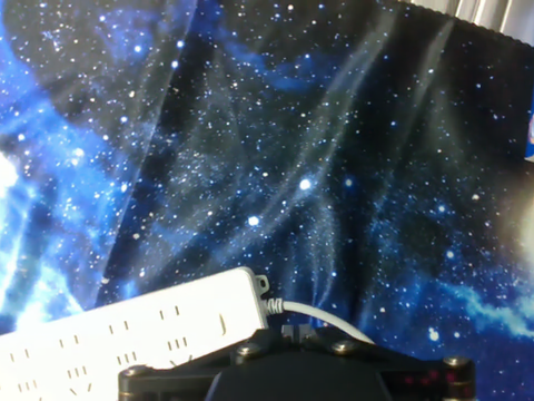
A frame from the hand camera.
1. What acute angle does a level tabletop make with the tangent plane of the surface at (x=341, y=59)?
About 0 deg
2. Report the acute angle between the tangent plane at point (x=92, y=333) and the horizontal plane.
About 2 deg
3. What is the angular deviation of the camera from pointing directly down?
About 7 deg
